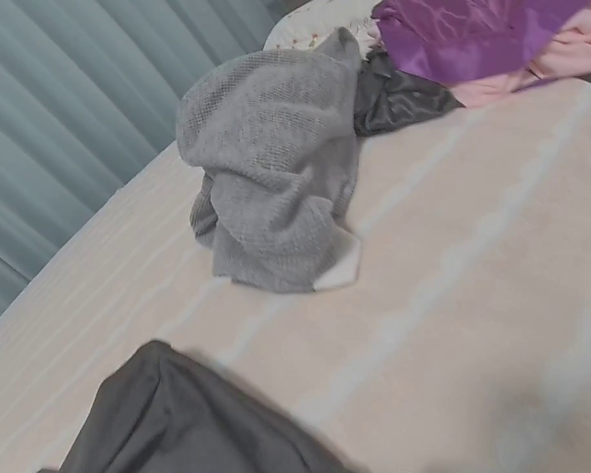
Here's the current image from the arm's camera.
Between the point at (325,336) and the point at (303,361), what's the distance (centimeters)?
approximately 1.8 cm
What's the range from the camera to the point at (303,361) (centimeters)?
approximately 17.1 cm
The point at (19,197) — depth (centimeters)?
approximately 105.8 cm
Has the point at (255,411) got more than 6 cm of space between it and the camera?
yes
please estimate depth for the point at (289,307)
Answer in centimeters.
approximately 20.8 cm
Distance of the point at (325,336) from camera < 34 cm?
yes
